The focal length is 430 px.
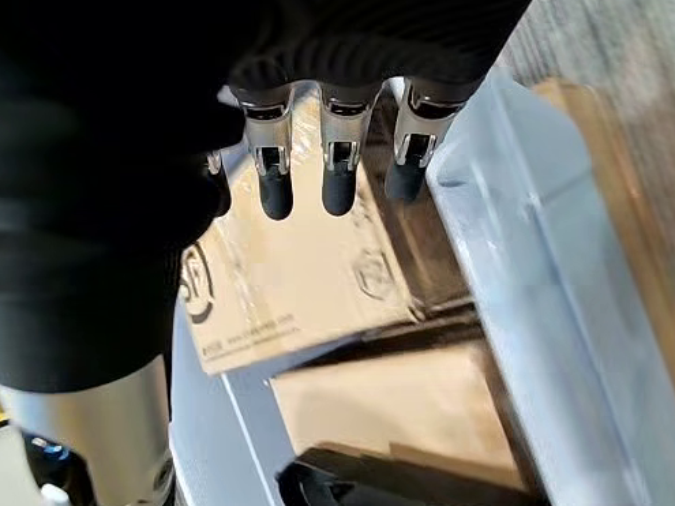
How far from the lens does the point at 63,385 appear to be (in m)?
0.058

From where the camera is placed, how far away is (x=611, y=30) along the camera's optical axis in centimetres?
44.6

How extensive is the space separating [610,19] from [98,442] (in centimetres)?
54.7

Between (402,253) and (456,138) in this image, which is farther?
(402,253)

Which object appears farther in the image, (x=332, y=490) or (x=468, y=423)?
(x=332, y=490)

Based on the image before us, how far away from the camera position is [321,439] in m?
0.368

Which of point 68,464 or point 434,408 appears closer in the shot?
point 68,464

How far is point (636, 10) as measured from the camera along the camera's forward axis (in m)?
0.430

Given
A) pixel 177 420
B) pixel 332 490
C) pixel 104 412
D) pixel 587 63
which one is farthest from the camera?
pixel 587 63

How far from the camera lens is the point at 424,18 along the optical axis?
0.231ft

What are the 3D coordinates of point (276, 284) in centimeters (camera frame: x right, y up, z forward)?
(-4.4, -2.2, 30.3)

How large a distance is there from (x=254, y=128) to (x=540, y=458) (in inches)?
6.04

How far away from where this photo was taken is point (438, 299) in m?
0.237

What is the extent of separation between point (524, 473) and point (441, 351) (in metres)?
0.081

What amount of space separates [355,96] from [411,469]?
0.265 metres

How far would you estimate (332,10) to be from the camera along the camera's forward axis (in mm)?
64

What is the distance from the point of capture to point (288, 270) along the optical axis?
0.289 meters

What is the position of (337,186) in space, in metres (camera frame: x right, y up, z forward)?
(0.000, 0.026, 0.170)

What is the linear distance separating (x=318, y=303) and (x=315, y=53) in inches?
8.28

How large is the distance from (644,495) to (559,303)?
0.280ft

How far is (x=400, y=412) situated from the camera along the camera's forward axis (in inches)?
11.69

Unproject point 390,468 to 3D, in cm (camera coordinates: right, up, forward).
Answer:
(3.9, -15.9, 31.0)

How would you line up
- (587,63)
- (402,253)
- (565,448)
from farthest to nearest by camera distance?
(587,63) → (402,253) → (565,448)
